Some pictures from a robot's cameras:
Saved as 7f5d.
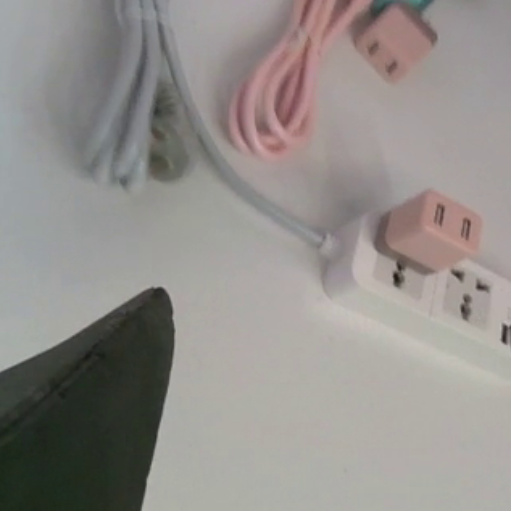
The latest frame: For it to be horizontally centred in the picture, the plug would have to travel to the left.
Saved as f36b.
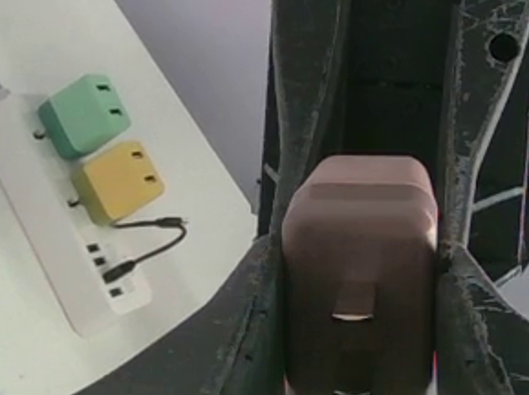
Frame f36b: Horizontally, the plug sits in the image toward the left.
